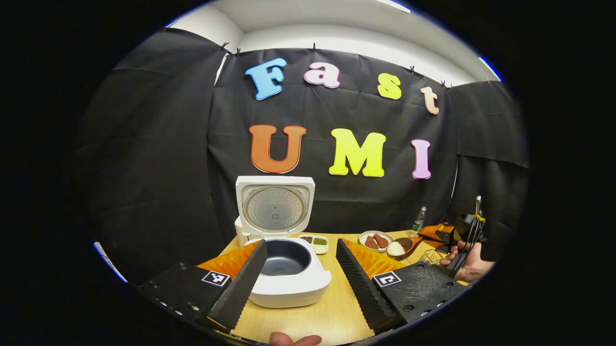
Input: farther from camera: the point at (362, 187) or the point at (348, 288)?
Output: The point at (362, 187)
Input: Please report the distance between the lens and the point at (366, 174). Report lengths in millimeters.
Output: 841 millimeters
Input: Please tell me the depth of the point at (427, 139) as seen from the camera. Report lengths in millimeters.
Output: 763 millimeters
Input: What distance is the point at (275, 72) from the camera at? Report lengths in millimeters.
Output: 722 millimeters
